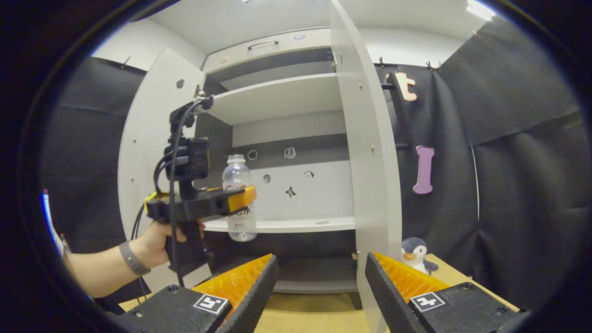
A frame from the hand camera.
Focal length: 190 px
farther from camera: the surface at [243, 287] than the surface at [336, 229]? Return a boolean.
false
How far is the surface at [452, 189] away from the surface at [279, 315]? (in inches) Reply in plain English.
About 42.9 inches, straight-line.
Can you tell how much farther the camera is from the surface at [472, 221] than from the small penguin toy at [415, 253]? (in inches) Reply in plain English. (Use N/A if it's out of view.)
It's 10.9 inches farther away.
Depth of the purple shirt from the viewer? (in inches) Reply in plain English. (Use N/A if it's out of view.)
N/A
